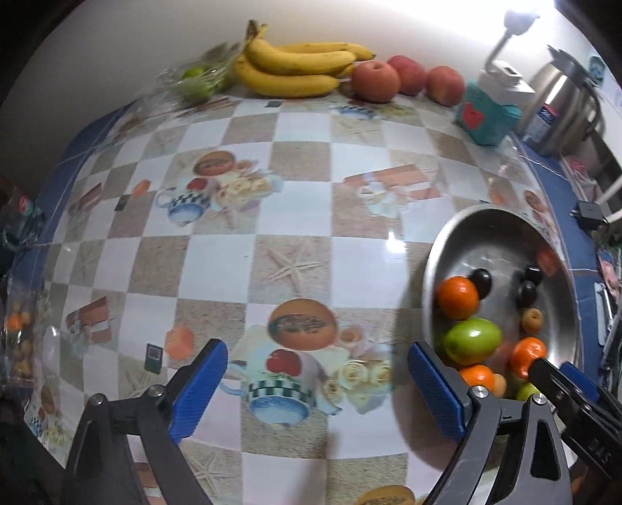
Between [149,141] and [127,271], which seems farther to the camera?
[149,141]

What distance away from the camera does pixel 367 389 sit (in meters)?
0.162

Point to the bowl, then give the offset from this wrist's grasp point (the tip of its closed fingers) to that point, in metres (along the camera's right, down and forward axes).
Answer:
(485, 217), offset (0.169, -0.090, 0.057)

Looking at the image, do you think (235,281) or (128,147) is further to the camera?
(128,147)

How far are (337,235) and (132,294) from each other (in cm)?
20.6

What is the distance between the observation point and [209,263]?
0.195 meters

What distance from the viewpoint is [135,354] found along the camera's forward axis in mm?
163

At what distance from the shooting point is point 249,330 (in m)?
0.176

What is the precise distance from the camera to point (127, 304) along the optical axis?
0.179 m

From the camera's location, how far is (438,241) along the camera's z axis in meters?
0.170

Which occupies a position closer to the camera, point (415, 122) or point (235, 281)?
point (235, 281)

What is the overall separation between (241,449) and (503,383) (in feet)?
0.729

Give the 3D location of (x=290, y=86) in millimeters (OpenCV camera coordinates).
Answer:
(-35, -263, 258)

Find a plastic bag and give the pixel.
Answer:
(19,330)

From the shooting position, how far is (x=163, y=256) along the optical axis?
19.6 centimetres

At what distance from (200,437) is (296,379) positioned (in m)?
0.098

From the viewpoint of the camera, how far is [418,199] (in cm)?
21.9

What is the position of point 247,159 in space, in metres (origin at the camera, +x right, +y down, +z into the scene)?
(-0.075, -0.125, 0.234)

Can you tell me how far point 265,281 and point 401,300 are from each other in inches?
4.40
